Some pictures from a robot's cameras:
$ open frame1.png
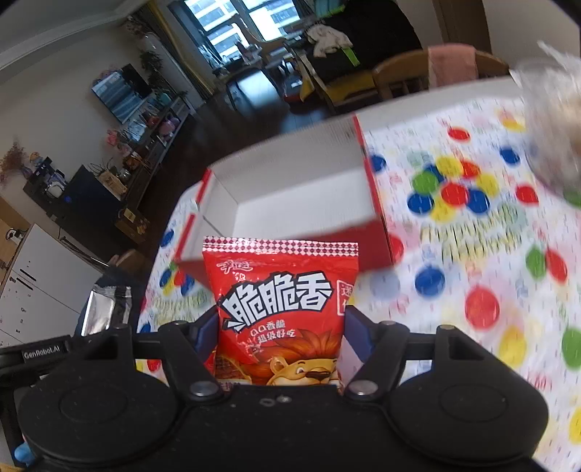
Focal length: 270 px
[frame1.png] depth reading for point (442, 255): 0.3 m.
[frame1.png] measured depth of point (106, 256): 2.1 m.
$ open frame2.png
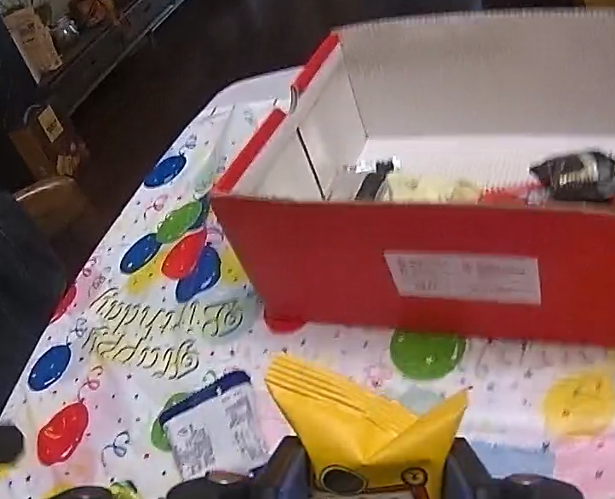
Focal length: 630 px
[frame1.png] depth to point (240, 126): 2.7 m.
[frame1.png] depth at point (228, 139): 2.6 m.
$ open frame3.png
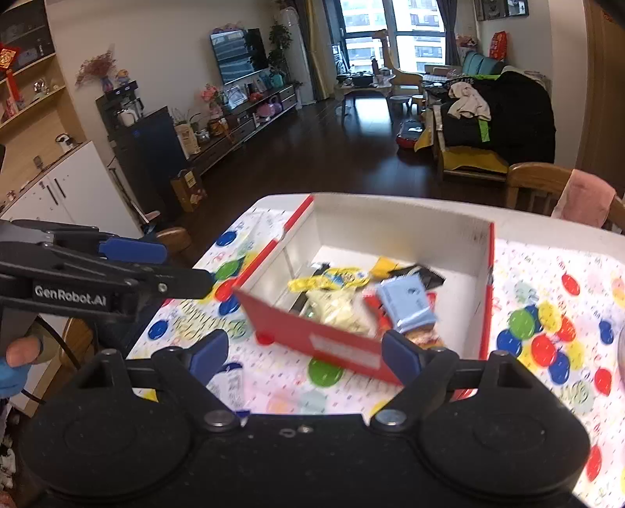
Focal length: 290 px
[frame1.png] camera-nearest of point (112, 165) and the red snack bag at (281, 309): The red snack bag at (281, 309).
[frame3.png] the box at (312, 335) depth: 0.3 m.
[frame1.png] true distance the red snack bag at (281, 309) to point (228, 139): 2.8 m.
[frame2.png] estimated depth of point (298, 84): 0.4 m.
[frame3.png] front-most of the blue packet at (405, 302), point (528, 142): The blue packet at (405, 302).
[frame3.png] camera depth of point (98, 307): 0.1 m.
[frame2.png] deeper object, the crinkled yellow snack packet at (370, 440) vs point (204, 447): Point (204, 447).
